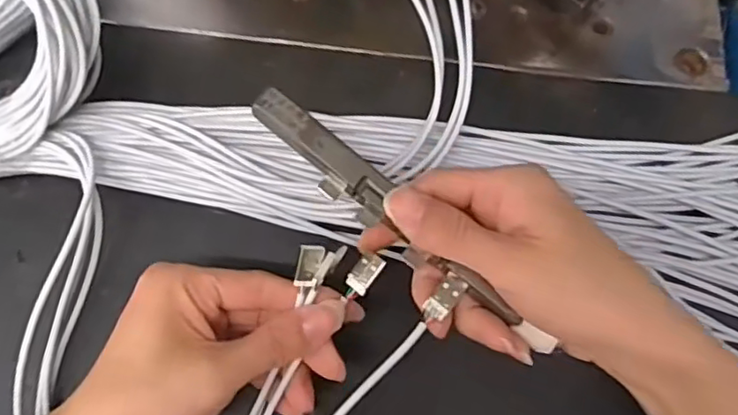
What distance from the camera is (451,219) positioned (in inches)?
11.01

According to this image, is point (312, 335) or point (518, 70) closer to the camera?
point (312, 335)

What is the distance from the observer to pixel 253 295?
30.5cm

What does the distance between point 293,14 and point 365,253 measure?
0.20 m

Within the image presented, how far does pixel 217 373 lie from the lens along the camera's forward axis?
0.28 metres

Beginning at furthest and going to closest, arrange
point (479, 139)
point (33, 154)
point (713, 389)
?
point (479, 139)
point (33, 154)
point (713, 389)

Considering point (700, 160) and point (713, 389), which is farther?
point (700, 160)

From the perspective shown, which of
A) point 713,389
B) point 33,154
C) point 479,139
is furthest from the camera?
point 479,139

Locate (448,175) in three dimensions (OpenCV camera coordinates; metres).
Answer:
(0.039, -0.016, 0.303)

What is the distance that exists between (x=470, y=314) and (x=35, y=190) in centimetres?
26.5

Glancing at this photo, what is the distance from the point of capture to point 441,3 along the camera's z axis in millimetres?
380

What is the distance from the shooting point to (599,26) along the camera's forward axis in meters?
0.43

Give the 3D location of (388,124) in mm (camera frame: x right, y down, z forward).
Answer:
(12, -51, 378)

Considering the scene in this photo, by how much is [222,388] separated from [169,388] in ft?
0.08

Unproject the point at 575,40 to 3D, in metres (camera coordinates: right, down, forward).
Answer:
(0.141, -0.114, 0.421)

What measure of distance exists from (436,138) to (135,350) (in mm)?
199

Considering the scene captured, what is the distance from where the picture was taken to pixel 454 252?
11.01 inches

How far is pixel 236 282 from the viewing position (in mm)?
303

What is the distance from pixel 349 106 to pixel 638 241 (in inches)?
7.83

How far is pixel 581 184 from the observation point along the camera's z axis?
380 mm

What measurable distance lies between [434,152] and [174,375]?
184mm

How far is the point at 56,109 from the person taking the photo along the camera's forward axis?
340 millimetres
